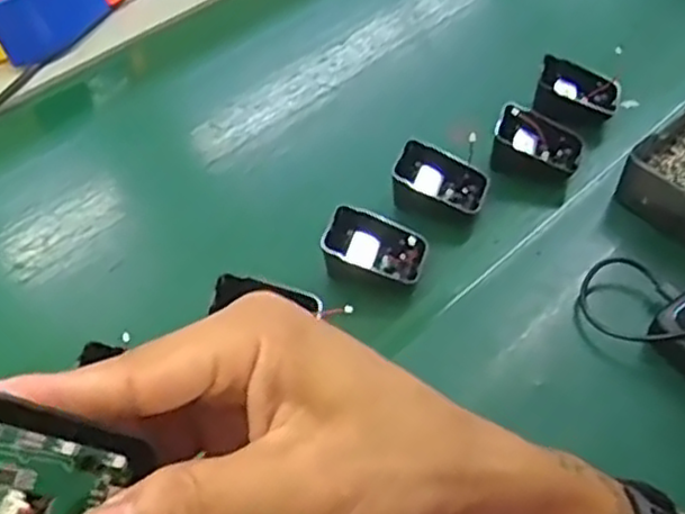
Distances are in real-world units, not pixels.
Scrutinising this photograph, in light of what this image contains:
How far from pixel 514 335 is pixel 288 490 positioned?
1.075ft

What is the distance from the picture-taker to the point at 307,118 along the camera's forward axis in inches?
26.51

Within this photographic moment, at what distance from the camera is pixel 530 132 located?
60.2 centimetres

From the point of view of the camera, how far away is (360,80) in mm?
703

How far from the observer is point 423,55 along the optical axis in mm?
726

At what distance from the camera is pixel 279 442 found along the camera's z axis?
0.216m

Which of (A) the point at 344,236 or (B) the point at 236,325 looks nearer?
(B) the point at 236,325

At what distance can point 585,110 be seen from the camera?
625 mm

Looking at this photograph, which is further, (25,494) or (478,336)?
(478,336)

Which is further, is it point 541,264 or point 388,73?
point 388,73

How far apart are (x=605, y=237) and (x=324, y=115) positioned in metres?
0.262

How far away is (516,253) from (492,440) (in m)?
0.324

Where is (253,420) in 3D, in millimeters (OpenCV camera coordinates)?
(-26, 47, 229)

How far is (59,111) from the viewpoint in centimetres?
71.6

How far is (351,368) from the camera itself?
232mm

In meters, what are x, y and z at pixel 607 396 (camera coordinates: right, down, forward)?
(0.169, 0.089, 0.488)

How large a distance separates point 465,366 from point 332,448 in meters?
0.310

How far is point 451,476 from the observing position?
22.6 cm

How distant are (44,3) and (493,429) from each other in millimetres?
617

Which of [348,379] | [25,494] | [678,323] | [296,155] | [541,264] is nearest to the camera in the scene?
[25,494]

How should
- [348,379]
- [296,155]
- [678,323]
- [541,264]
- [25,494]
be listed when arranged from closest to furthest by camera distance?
[25,494]
[348,379]
[678,323]
[541,264]
[296,155]

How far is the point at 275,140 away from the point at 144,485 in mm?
475

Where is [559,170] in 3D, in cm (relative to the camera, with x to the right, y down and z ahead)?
(16.5, -6.6, 58.5)
